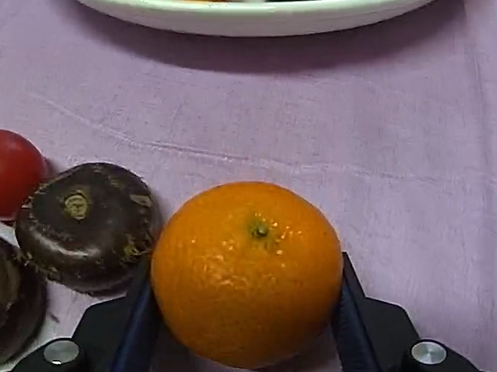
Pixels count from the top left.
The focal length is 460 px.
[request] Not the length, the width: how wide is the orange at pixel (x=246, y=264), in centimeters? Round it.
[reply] 4
